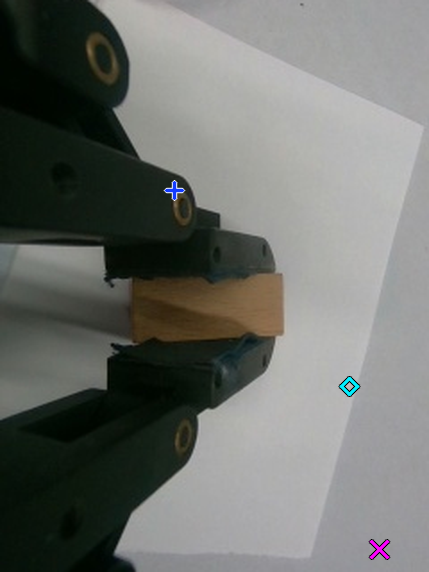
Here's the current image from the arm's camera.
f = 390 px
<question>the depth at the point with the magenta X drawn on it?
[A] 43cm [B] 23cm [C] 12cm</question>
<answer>C</answer>
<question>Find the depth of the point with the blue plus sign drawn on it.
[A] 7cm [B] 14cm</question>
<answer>A</answer>
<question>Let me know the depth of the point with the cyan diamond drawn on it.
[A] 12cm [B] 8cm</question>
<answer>A</answer>
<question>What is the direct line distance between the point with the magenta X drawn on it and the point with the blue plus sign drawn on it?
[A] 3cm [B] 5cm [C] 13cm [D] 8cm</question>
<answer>C</answer>
